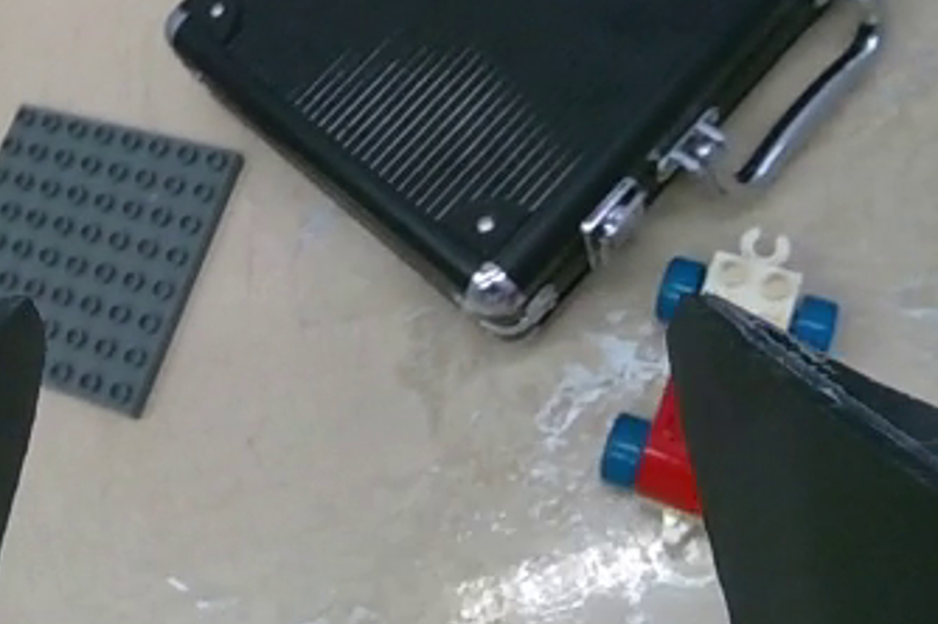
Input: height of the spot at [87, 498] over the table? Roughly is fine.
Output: roughly 0.00m
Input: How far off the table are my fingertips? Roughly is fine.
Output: roughly 0.29m
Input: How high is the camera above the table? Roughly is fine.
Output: roughly 0.43m
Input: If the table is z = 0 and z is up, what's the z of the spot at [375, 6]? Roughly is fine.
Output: roughly 0.06m
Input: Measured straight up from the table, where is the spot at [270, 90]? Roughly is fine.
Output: roughly 0.06m
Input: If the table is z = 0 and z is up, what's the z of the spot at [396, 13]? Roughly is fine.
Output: roughly 0.06m
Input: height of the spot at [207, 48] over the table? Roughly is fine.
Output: roughly 0.06m
